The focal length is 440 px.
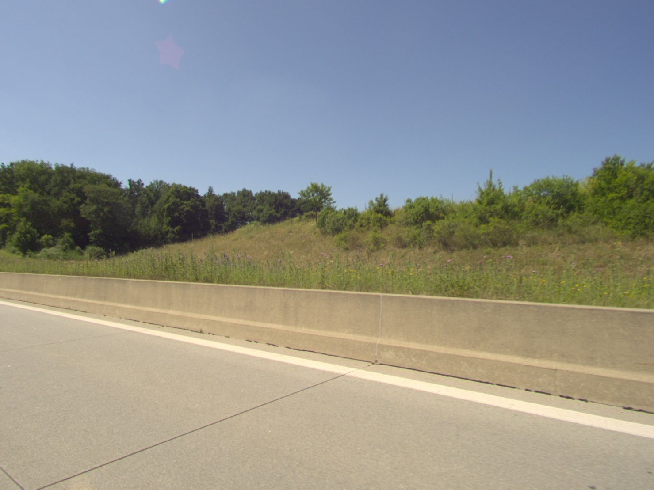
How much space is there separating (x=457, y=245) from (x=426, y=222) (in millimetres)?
5115

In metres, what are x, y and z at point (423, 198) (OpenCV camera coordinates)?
(8.56, -4.06, 40.50)

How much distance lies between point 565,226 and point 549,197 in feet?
10.5

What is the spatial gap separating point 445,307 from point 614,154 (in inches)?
1341

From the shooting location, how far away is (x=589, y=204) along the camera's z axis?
1309 inches

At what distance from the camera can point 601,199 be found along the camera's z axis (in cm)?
3291

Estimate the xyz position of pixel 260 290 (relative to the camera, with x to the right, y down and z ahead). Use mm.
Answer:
(-1165, 777, 7581)

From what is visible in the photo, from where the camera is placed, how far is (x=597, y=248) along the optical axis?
95.0 ft

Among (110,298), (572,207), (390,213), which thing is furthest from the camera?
(390,213)

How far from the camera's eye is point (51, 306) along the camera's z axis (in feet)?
41.5

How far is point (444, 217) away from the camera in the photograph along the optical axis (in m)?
39.6

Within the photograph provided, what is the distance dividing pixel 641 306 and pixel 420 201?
117 ft

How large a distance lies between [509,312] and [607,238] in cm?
2882

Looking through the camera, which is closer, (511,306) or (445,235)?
(511,306)

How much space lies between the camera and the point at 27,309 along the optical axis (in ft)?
40.4

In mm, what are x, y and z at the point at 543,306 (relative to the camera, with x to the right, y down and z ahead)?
(2350, 655, 5040)

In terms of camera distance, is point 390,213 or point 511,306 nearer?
point 511,306

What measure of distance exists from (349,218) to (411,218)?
24.4 ft

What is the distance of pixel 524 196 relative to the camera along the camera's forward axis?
113ft

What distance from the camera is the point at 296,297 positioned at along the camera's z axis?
280 inches

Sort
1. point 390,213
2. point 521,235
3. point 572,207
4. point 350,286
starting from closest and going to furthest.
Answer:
point 350,286 < point 521,235 < point 572,207 < point 390,213

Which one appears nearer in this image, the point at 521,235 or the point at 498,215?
the point at 521,235

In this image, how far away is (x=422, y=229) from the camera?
38.8 m
